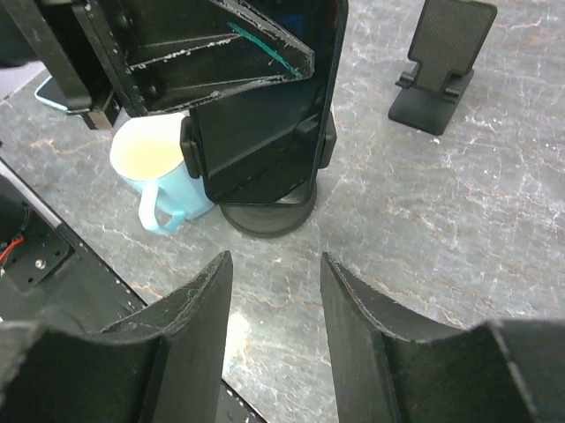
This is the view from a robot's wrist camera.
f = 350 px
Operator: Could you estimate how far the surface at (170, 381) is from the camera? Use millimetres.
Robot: Depth: 63 millimetres.
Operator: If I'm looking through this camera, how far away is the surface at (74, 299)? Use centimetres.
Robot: About 38.4 centimetres.
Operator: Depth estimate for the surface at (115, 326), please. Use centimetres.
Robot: Roughly 7.6 centimetres.
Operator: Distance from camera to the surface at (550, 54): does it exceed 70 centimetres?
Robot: no
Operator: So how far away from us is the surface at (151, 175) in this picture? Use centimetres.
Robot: Looks like 30.7 centimetres.
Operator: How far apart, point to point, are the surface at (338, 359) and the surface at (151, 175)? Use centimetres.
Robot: About 25.5 centimetres, straight-line.
